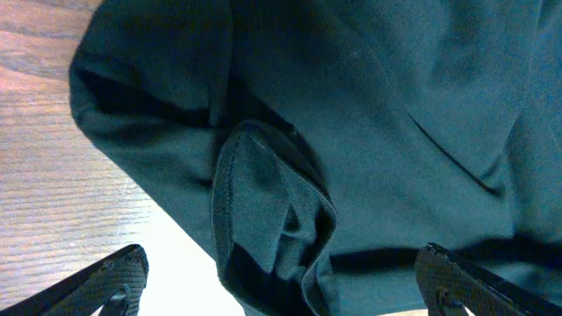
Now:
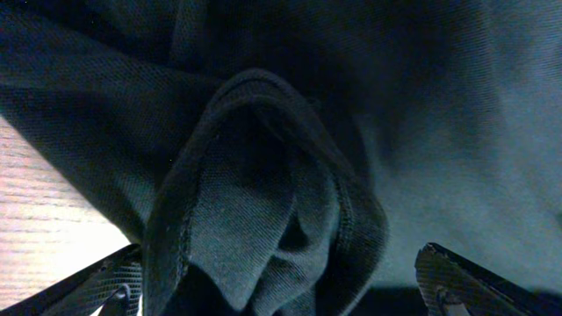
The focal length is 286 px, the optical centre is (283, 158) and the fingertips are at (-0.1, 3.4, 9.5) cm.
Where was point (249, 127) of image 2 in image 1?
[251, 151]
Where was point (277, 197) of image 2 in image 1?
[278, 192]
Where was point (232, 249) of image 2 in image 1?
[256, 229]
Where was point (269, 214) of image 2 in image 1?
[275, 203]
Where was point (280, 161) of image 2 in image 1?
[275, 171]
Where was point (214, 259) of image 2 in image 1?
[247, 237]
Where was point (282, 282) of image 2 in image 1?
[292, 250]
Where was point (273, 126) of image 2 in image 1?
[264, 150]
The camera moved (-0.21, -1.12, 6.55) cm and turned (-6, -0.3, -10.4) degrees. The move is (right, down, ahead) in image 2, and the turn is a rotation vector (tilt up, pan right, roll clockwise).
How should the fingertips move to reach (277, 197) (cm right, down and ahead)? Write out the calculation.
Match in image 1: (278, 192)
Lens distortion: small
Without the rotation = (278, 192) rotated by (6, 0.3, 10.4) degrees = (276, 161)
Disparity in y = 161 - 197 = -36 px
Pixels from centre = 161 - 158 = 3 px
Depth = (focal length · move down - pixels from centre · move ahead) / disparity = (286 · (-1.12) - 3 · 6.55) / (-36) = (-320.32 - 19.65) / (-36) = -339.97 / (-36) = 9.4 cm
Right of the camera = (x - centre x) · depth / focal length = (277 - 283) · 9.4 / 286 = -0.2 cm
Down from the camera = (y - centre y) · depth / focal length = (197 - 158) · 9.4 / 286 = 1.3 cm
Offset = (right, down, depth) - fingertips = (-0.2, 1.3, 9.4) - (-0.1, 3.4, 9.5) = (-0.1, -2.1, -0.1) cm
Between the fingers? no
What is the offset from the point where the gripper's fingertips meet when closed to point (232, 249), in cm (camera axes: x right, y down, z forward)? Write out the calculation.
Match in image 1: (256, 229)
Lens distortion: small
Without the rotation = (256, 229) rotated by (6, 0.3, 10.4) degrees = (249, 192)
Disparity in y = 192 - 249 = -57 px
Pixels from centre = 192 - 158 = 34 px
Depth = (focal length · move down - pixels from centre · move ahead) / disparity = (286 · (-1.12) - 34 · 6.55) / (-57) = (-320.32 - 222.7) / (-57) = -543.02 / (-57) = 9.5 cm
Right of the camera = (x - centre x) · depth / focal length = (232 - 283) · 9.5 / 286 = -1.7 cm
Down from the camera = (y - centre y) · depth / focal length = (249 - 158) · 9.5 / 286 = 3.0 cm
Offset = (right, down, depth) - fingertips = (-1.7, 3.0, 9.5) - (-0.1, 3.4, 9.5) = (-1.6, -0.4, 0.0) cm
Between the fingers? yes
